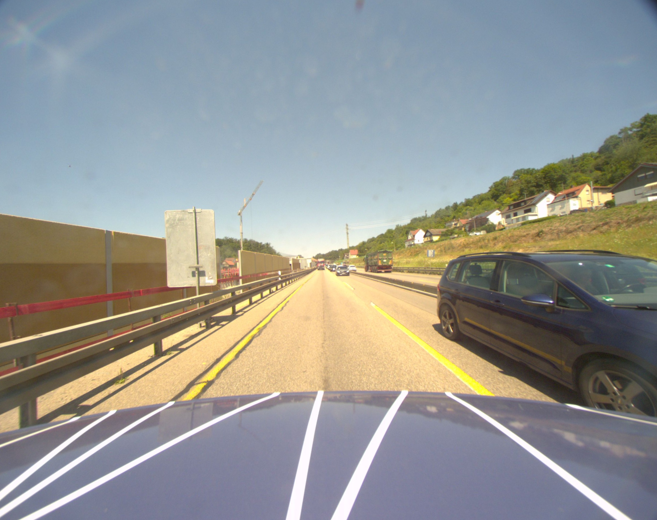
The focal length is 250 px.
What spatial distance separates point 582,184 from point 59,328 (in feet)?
320

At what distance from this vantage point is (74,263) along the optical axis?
769cm

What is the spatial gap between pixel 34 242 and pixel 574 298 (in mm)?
11821

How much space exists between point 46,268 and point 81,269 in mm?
994

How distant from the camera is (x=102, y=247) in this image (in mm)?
8769

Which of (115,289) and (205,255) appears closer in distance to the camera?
(205,255)

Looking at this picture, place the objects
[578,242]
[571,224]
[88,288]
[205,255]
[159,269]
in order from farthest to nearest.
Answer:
[571,224], [578,242], [159,269], [88,288], [205,255]

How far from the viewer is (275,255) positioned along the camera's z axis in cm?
4087

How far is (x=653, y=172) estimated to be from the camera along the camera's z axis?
5198cm

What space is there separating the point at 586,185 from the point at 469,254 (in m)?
37.1

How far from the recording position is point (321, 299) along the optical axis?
11.7 m

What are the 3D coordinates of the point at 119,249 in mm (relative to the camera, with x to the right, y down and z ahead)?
(-8235, -416, 9509)

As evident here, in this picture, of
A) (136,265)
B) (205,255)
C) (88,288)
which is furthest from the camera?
(136,265)

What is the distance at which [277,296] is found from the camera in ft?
45.0

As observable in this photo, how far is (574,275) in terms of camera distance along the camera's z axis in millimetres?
3898

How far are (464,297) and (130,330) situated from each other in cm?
539

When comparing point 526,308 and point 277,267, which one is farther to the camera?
point 277,267

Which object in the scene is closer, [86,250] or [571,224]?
[86,250]

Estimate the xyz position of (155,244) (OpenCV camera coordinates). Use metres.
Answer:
(-8.30, -0.76, 11.67)

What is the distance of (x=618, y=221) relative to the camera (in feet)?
129

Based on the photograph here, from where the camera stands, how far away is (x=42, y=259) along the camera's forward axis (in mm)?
6805

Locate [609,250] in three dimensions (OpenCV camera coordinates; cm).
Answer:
(2903, -94, 2681)

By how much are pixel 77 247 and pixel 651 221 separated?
57430 mm
